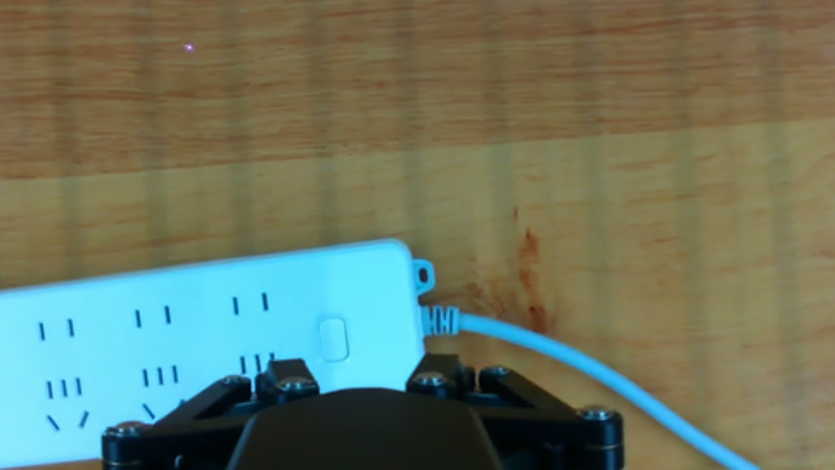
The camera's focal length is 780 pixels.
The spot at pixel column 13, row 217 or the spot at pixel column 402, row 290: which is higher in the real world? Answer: The spot at pixel column 402, row 290
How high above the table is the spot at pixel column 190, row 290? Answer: 2.8 cm
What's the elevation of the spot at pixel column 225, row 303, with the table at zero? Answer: 2.8 cm
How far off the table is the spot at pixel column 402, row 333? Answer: 2.5 cm
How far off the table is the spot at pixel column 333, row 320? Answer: 2.7 cm
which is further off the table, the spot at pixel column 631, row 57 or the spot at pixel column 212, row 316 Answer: The spot at pixel column 212, row 316
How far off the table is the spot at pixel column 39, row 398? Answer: 2.9 cm
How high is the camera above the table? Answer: 35.6 cm
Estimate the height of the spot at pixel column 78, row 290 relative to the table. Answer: 2.8 cm
